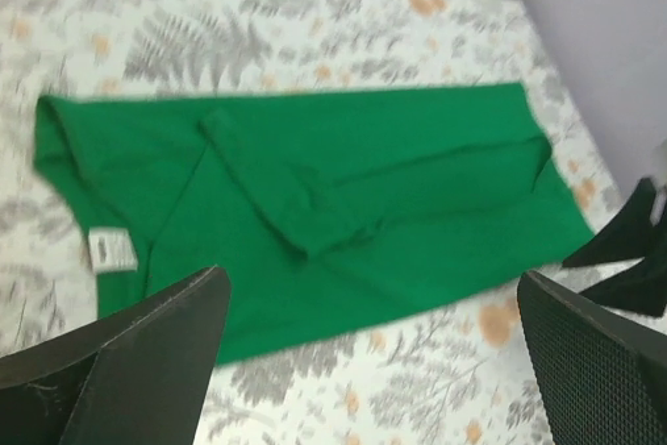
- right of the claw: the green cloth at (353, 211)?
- No.
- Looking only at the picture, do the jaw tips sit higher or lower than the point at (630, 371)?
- Higher.
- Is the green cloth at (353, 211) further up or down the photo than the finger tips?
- Up.
